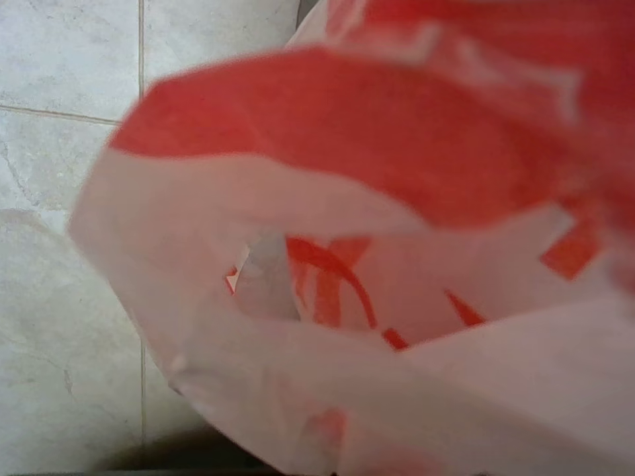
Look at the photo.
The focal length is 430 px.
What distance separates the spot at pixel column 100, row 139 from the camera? Somewhere near 306 mm.
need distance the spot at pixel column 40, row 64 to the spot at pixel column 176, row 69 The distance is about 80 mm.
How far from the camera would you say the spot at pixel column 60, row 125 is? It's about 296 mm away.
